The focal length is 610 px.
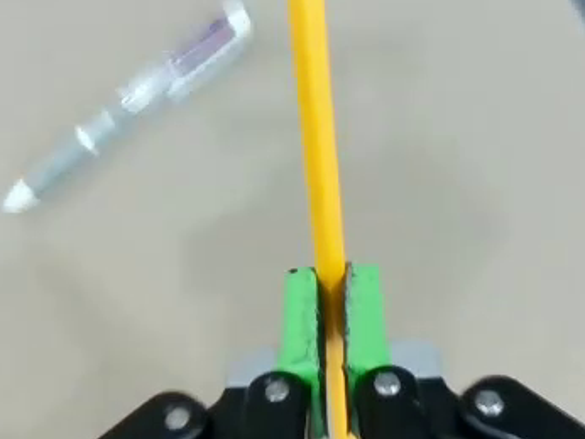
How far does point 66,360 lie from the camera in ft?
0.961

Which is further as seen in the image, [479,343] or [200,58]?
[479,343]

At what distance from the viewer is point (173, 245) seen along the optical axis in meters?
0.286

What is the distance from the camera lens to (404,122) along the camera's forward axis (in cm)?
28.3

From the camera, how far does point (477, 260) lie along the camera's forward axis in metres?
0.299

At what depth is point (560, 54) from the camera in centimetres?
28.2

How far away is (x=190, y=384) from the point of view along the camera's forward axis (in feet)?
0.984

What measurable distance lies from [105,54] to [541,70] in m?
0.212

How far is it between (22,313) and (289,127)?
162mm

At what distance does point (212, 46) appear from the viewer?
0.266 m

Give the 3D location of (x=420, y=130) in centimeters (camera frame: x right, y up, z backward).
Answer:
(6.0, 4.2, -28.5)

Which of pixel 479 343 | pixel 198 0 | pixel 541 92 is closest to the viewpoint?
pixel 198 0

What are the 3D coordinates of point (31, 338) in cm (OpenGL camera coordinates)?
(-13.2, -6.2, -28.9)

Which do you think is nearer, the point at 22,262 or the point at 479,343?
the point at 22,262

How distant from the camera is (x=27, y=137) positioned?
270 millimetres

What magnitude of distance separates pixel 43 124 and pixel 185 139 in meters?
0.069

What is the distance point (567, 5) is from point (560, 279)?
0.144 metres

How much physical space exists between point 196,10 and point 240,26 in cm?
2.2

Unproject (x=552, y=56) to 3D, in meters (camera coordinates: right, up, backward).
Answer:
(0.130, 0.081, -0.282)

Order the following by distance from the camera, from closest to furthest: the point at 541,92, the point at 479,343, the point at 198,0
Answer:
the point at 198,0 < the point at 541,92 < the point at 479,343

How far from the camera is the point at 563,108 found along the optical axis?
0.945 ft

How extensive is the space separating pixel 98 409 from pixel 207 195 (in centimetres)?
12.7
